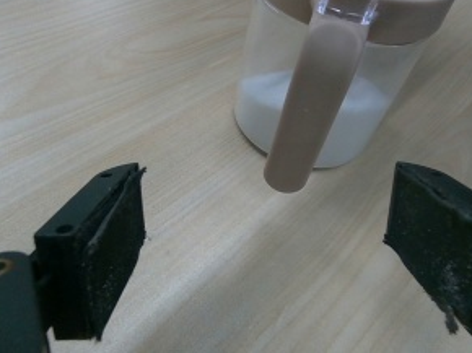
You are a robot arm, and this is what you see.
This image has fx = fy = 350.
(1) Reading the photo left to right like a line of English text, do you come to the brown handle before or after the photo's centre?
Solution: after
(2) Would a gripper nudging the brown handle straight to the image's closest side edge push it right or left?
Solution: right
